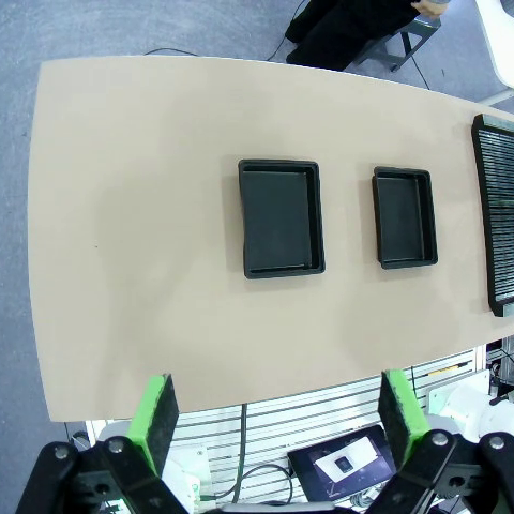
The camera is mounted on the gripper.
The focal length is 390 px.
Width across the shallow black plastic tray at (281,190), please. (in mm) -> I'd say 127 millimeters.
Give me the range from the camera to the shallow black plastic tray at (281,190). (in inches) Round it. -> Approximately 25 inches.
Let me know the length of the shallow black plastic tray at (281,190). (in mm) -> It's about 189 millimeters long.
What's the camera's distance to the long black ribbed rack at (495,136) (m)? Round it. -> Estimated at 0.82 meters.
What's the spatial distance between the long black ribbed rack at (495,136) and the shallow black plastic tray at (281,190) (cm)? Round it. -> Straight line: 59 centimeters.
